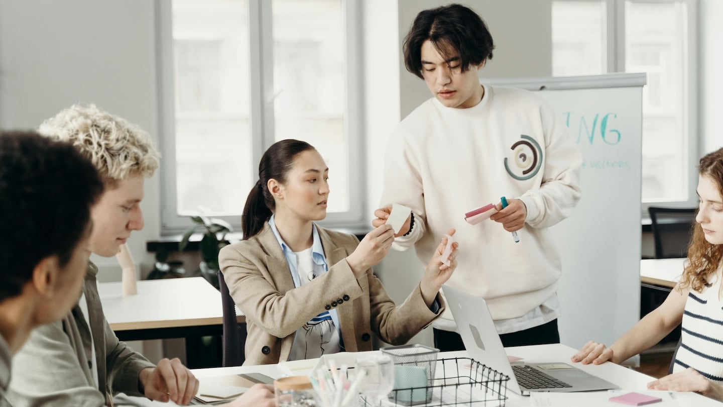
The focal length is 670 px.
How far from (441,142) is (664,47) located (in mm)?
3713

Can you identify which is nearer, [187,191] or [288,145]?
[288,145]

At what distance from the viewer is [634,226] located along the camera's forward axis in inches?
139

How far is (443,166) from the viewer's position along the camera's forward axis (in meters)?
2.12

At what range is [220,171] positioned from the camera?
14.5 feet

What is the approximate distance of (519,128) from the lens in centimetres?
212

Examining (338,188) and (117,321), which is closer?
(117,321)

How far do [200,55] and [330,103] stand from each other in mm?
915

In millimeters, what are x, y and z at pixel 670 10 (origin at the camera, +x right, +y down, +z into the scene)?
(2341, -1459, 5051)

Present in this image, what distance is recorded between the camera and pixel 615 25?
4.87m

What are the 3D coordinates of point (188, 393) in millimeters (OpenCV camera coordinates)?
(-371, 406, 1430)

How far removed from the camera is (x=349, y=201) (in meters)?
4.61

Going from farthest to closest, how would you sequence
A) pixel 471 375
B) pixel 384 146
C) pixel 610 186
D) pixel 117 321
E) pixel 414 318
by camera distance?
pixel 384 146
pixel 610 186
pixel 117 321
pixel 414 318
pixel 471 375

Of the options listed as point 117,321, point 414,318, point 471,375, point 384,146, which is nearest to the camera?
point 471,375

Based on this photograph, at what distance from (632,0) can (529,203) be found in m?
3.65

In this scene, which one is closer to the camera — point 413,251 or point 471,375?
point 471,375

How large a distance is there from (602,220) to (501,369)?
2.27 meters

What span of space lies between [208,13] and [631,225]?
291cm

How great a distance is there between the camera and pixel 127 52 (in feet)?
13.1

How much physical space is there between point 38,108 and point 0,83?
0.24 m

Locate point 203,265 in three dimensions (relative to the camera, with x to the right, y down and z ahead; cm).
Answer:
(-91, 36, 386)

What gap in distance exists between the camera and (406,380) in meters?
1.41

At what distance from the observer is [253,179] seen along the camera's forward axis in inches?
176
